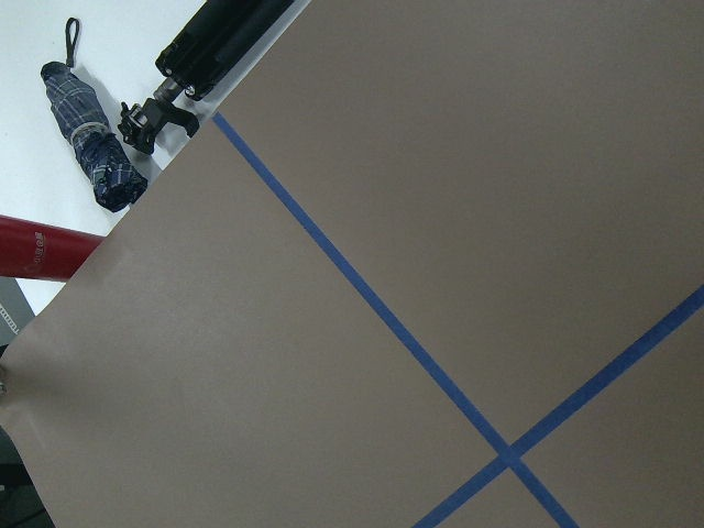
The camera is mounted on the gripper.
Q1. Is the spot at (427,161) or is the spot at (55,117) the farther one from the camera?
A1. The spot at (55,117).

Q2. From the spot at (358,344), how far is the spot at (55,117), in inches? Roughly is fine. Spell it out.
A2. Twenty-one inches.

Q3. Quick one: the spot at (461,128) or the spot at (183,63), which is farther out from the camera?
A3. The spot at (183,63).

